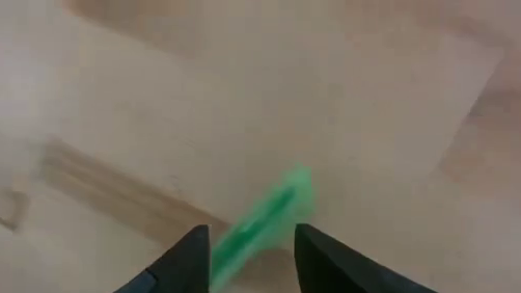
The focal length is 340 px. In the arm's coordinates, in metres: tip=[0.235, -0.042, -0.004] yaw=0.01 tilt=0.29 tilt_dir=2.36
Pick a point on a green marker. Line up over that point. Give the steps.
Green marker: at (258, 237)
Where the gripper would land: (260, 237)
Gap right in the image ~ 0.000 m
Gap up in the image ~ 0.000 m
Image right, in the arm's axes = (cos(yaw), sin(yaw)) = (cos(0.01), sin(0.01)) = (1.000, 0.010)
Image up, in the arm's axes = (-sin(yaw), cos(yaw)) = (-0.010, 1.000)
Move = gap right * image right + gap up * image up = 0.000 * (1.000, 0.010) + 0.000 * (-0.010, 1.000) = (0.000, 0.000) m
Goal = tip + move = (0.235, -0.042) + (0.000, 0.000) = (0.235, -0.042) m
Length of the move = sqrt(0.000**2 + 0.000**2) = 0.000 m
Lined up to begin with (within 0.02 m)? 0.000 < 0.02, so yes
